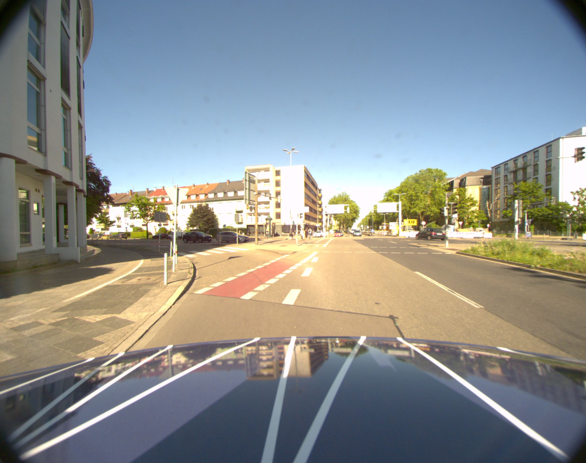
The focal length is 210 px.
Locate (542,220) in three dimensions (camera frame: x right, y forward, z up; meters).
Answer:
(46.98, 38.98, 2.58)

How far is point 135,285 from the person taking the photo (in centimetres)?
602

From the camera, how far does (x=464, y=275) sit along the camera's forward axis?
23.0ft

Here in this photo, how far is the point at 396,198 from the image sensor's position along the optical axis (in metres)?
75.2

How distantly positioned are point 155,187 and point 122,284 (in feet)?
268

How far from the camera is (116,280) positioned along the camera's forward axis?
6.73 meters

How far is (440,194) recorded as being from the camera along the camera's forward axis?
59.5m

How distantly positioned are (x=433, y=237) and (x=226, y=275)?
25.4 metres

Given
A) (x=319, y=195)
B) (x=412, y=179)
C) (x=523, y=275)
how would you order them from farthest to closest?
(x=319, y=195) > (x=412, y=179) > (x=523, y=275)

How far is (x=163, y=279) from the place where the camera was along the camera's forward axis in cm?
678

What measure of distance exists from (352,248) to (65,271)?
16.8 m

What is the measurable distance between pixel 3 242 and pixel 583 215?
64847mm

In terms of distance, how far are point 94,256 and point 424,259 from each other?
18.5 m

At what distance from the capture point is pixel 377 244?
69.4 feet

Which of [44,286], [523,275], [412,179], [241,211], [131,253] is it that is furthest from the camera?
[412,179]

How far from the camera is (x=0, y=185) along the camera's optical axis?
22.3ft

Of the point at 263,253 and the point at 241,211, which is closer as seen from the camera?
the point at 263,253

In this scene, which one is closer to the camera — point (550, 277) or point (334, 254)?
point (550, 277)

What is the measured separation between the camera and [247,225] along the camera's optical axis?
5375cm

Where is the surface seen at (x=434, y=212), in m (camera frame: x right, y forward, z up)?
(41.29, 60.50, 6.26)

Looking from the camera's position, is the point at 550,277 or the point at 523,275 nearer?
the point at 550,277

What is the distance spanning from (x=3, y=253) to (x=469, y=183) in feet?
268

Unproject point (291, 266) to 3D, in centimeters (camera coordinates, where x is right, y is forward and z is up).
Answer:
(-11, 938, -149)
